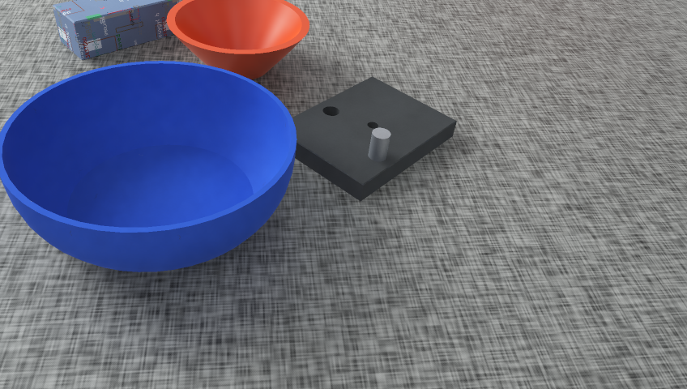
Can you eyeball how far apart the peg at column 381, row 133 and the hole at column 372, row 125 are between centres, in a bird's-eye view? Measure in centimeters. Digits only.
2.8
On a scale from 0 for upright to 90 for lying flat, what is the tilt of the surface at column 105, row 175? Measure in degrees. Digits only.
90
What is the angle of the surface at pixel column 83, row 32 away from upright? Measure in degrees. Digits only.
0
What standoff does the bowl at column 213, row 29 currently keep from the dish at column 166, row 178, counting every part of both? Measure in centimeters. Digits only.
3.5
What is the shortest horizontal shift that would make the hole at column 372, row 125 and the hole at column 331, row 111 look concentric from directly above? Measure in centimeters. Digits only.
2.6
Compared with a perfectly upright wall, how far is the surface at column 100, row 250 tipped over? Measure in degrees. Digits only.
7
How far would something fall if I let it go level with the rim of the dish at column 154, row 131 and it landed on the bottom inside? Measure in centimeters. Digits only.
3.9
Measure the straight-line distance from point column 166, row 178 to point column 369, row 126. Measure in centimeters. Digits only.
11.5
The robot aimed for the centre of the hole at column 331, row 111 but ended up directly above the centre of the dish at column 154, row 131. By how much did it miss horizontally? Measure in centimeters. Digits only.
10.9
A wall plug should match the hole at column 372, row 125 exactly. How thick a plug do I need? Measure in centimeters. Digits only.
0.6
